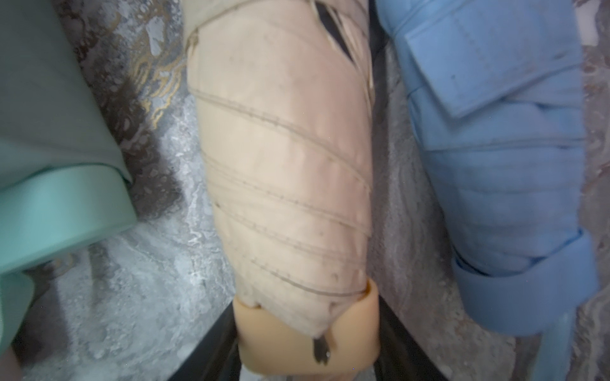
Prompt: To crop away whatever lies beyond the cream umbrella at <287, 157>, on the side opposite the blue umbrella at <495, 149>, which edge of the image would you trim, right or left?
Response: Left.

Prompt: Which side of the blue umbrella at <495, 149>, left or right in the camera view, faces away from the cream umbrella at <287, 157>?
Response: Right.

